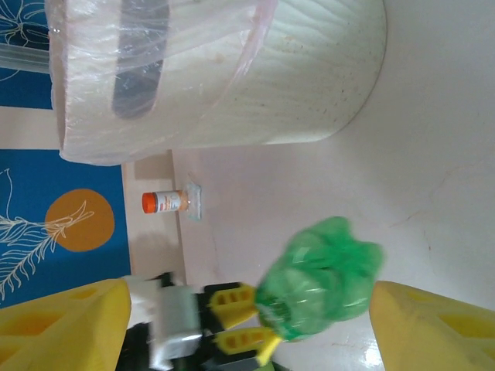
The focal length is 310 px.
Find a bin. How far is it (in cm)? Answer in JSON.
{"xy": [255, 85], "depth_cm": 24.2}
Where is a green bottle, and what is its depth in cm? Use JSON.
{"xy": [325, 278], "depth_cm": 17.7}
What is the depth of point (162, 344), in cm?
21.4
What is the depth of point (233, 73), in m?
0.22
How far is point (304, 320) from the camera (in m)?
0.18
